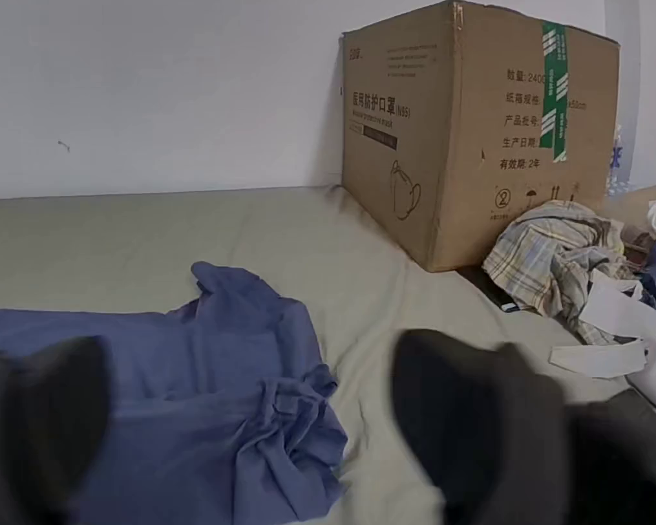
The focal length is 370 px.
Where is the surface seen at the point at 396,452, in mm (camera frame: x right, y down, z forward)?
(78, 202, 364)

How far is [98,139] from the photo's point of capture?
36.90 inches

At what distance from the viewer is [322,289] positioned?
2.097 ft

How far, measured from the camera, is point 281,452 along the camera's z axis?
32.7 cm

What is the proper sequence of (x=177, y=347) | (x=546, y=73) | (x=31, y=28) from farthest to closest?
(x=31, y=28), (x=546, y=73), (x=177, y=347)

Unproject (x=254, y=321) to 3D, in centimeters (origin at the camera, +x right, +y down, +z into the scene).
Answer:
(-10.3, 8.8, 52.8)

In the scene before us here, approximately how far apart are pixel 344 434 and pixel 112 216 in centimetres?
81.0

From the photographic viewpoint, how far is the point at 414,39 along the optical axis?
62.3cm

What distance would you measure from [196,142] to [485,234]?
2.784ft

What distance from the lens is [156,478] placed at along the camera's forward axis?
290mm

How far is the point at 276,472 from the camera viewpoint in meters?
0.31

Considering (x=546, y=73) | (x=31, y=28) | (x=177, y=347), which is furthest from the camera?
(x=31, y=28)

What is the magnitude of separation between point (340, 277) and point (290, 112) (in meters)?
0.64

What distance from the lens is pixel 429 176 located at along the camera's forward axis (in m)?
0.67

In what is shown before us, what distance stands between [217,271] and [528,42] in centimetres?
70.0

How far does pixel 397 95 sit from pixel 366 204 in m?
0.34

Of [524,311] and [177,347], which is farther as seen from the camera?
[524,311]

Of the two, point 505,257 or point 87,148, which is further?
point 87,148

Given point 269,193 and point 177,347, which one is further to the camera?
point 269,193

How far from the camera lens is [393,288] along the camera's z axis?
0.65 meters

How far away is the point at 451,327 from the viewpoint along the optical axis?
0.56m

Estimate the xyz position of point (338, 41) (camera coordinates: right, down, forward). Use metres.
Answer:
(0.054, -0.667, 0.991)

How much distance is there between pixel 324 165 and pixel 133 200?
2.026ft
